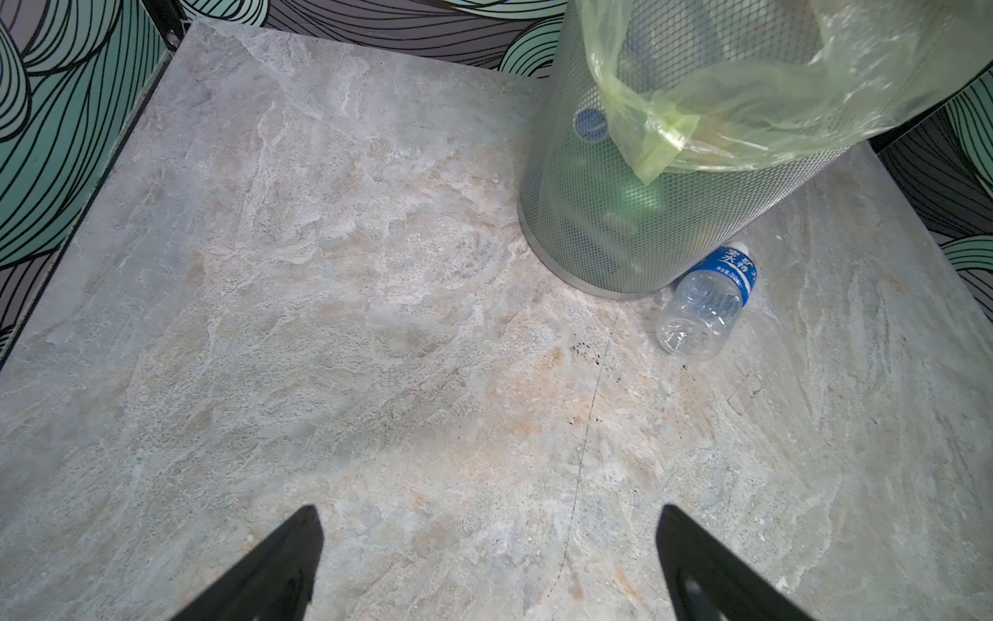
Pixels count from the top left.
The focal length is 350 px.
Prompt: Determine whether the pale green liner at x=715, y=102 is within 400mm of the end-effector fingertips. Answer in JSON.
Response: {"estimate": true}

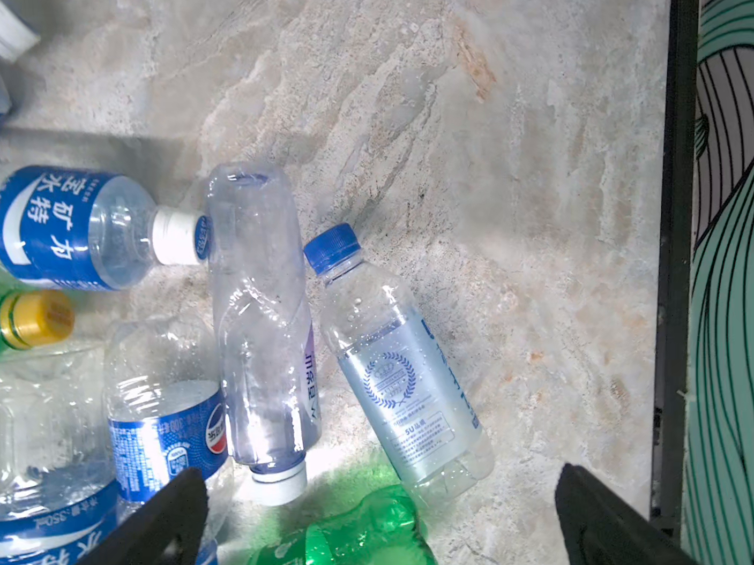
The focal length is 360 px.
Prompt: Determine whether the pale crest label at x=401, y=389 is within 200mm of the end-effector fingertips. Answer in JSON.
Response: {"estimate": true}

